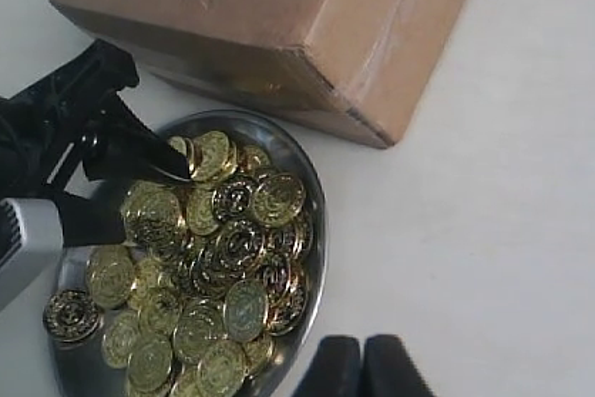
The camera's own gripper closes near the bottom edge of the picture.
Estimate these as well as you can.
Projected onto the approach axis, the distance from the fingertips to the box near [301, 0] comes to 0.21 m.
The box is positioned to the gripper's left.
